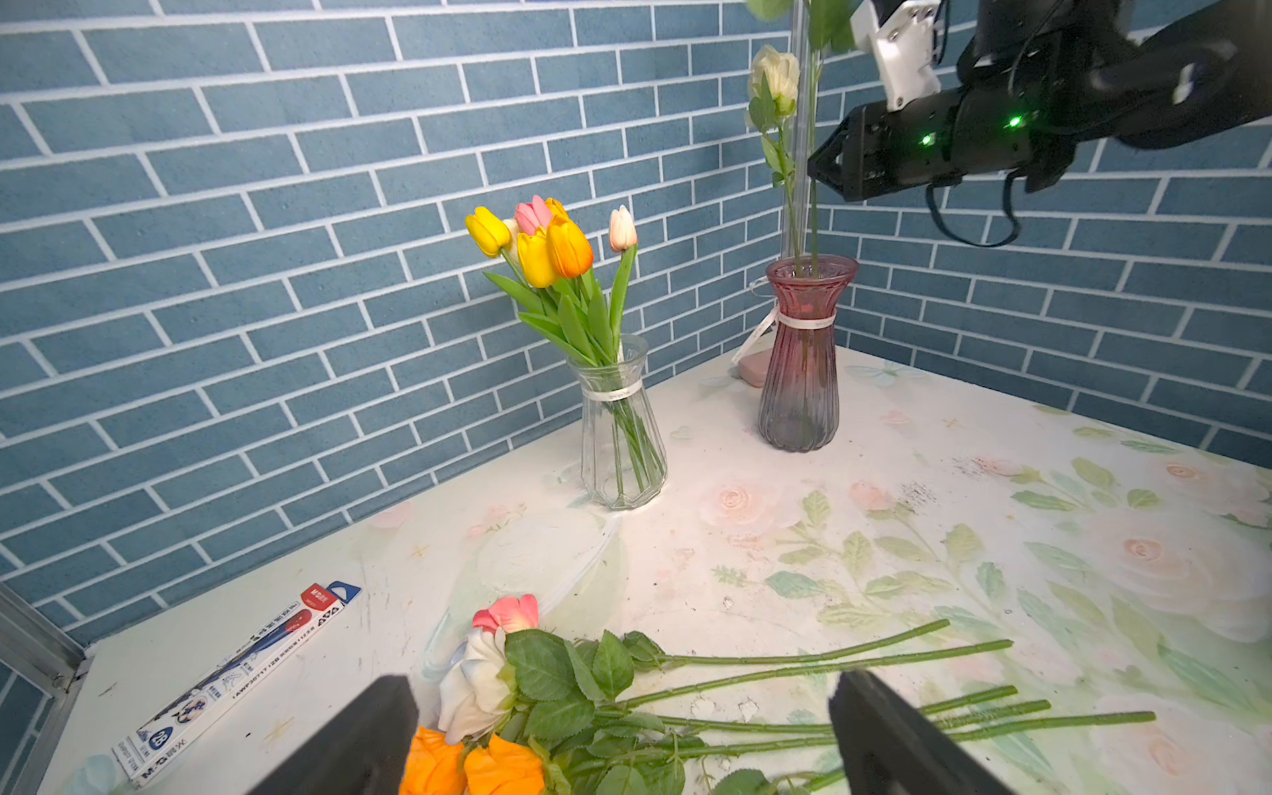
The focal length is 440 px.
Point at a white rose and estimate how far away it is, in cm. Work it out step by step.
Position in the image: (474, 691)
Edge pixels: (440, 686), (508, 686)
Size in the image = 508 - 440 = 68 px
Physical size ≈ 4.8 cm
Depth = focal length × physical size / size in the image = 440 × 4.8 / 68 = 31.1 cm
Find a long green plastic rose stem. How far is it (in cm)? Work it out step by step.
Position in the image: (996, 644)
Edge pixels: (618, 702), (1009, 640)
Size in the image = √((1009 - 618)² + (702 - 640)²) = 396 px
Physical size ≈ 32.3 cm
Depth = focal length × physical size / size in the image = 440 × 32.3 / 396 = 35.9 cm
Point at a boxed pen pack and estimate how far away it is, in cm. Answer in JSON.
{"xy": [152, 746], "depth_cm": 37.4}
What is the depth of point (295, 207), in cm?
46.9
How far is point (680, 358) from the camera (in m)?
0.859
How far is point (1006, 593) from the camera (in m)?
0.396
